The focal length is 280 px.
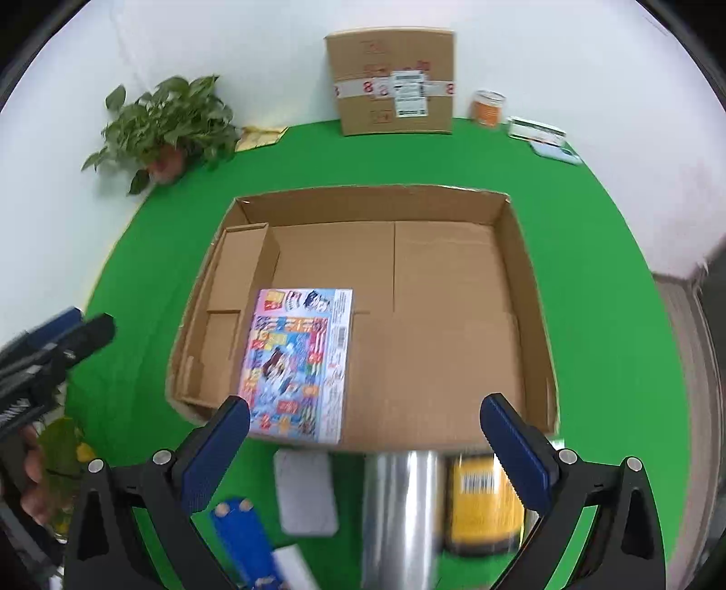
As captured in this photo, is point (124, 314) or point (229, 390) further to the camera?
point (124, 314)

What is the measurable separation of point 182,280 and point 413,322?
411 mm

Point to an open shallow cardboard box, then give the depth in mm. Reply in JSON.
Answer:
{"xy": [531, 291], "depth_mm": 294}

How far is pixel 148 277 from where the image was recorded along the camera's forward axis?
1.516 ft

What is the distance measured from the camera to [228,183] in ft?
1.882

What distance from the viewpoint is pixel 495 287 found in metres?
0.346

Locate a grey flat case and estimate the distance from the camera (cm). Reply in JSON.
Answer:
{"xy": [306, 493], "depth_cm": 24.5}

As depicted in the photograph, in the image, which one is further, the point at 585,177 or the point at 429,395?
the point at 585,177

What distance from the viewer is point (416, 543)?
7.20 inches

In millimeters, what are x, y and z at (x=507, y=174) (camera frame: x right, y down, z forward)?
(304, -294, 479)

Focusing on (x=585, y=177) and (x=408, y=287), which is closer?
(x=408, y=287)

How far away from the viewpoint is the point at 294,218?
16.49 inches

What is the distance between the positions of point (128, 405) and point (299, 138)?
0.729 meters

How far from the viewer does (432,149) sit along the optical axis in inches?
21.10

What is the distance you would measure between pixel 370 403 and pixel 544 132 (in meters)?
0.792

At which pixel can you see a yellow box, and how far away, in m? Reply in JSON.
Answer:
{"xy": [481, 504], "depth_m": 0.185}

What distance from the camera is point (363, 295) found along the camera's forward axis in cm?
36.4

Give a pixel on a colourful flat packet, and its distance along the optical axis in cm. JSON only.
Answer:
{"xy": [297, 363], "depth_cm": 29.1}

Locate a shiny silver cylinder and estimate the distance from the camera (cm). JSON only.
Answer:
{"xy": [399, 513], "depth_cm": 19.6}

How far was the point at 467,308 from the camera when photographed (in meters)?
0.337

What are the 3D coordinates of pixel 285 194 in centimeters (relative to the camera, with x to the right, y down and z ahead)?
(-11.4, -17.8, 38.0)

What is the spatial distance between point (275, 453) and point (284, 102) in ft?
2.768

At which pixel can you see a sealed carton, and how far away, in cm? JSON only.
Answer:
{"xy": [393, 82], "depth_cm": 46.9}
